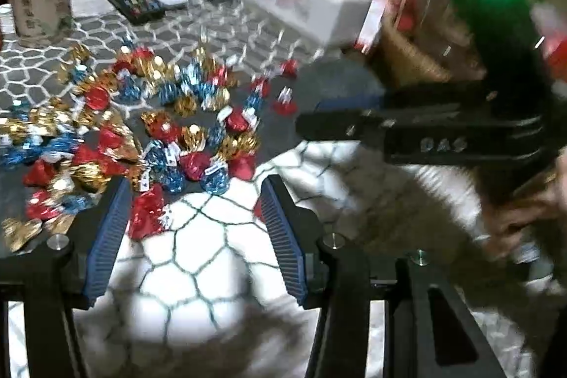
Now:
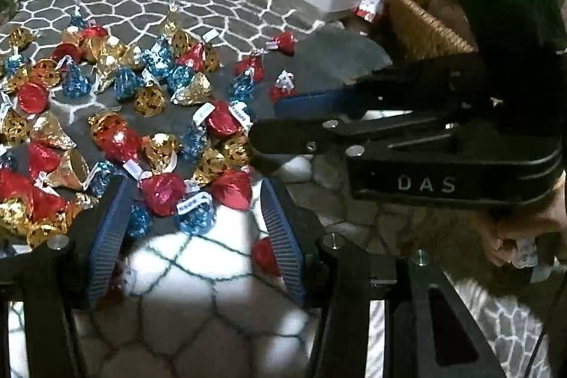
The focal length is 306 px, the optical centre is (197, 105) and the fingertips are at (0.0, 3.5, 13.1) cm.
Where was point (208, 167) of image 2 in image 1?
[226, 150]
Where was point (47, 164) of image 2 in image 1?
[113, 142]
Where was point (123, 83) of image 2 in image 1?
[166, 92]
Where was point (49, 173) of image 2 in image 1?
[114, 149]
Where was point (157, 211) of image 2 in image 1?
[190, 176]
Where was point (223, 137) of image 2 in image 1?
[237, 132]
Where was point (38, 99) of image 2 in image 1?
[102, 100]
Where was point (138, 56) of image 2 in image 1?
[177, 74]
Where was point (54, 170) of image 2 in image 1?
[119, 147]
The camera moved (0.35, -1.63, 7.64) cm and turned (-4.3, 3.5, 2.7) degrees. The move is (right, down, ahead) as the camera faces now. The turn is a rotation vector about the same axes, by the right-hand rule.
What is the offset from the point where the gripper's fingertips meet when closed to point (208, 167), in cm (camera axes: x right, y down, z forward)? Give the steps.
Match in image 1: (226, 150)
Lens distortion: small
Corrected for the turn = (226, 150) rotated by (4.3, -3.5, -2.7) degrees = (209, 126)
Parallax in y = 126 − 167 = -41 px
Pixels from centre = 126 − 105 = 21 px
Depth = (focal length × move down − pixels from centre × move ahead) / parallax = (306 × (-1.63) − 21 × 7.64) / (-41) = (-498.78 − 160.44) / (-41) = -659.22 / (-41) = 16.1 cm
Right of the camera = (x − centre x) × depth / focal length = (208 − 197) × 16.1 / 306 = 0.6 cm
Down from the camera = (y − centre y) × depth / focal length = (167 − 105) × 16.1 / 306 = 3.3 cm
From the fingertips = (right, down, depth) − fingertips = (0.6, 3.3, 16.1) − (0.0, 3.5, 13.1) = (0.6, -0.2, 3.0) cm
Would closing now pinch that exact spot? no
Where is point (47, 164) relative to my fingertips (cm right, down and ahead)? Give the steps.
Match in image 1: (113, 142)
Lens distortion: too large to triangulate
Depth ≈ 14.6 cm
Right of the camera ≈ -8.0 cm
Down from the camera ≈ 3.1 cm
From the fingertips = (right, down, depth) − fingertips = (-8.0, 3.1, 14.6) − (0.0, 3.5, 13.1) = (-8.0, -0.4, 1.5) cm
Would closing now pinch that exact spot? no
